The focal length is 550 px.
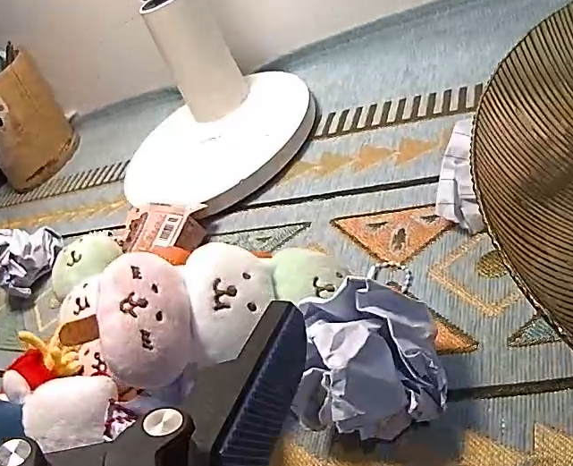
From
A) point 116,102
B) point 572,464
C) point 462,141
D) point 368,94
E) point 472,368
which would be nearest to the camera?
point 572,464

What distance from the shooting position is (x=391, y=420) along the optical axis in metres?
0.183

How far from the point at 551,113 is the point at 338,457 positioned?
0.172 meters

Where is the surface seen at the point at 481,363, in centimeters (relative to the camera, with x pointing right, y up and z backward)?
(7.6, -5.4, -20.8)

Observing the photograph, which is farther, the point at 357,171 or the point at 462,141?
the point at 357,171

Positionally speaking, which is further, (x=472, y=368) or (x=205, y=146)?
(x=205, y=146)

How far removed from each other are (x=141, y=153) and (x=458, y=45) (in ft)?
0.867

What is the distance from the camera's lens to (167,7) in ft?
1.188

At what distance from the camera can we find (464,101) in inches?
13.03

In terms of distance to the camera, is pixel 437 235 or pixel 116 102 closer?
pixel 437 235

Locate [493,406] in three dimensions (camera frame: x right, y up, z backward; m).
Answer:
(0.075, -0.068, -0.193)

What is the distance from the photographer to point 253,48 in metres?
0.461

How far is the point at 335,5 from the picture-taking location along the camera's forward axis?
16.14 inches

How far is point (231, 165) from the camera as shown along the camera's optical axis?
364mm

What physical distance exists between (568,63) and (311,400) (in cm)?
18.6

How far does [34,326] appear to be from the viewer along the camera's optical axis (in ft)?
1.218

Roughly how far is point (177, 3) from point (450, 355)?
0.294 metres

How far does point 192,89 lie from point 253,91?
0.050 m

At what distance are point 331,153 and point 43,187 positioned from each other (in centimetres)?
34.1

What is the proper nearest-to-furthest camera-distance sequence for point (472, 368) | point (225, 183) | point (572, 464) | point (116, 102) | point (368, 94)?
1. point (572, 464)
2. point (472, 368)
3. point (225, 183)
4. point (368, 94)
5. point (116, 102)

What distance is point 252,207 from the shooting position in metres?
0.352

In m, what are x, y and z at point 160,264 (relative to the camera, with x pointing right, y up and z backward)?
(-0.052, -0.013, -0.223)

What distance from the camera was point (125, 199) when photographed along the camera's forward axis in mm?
436
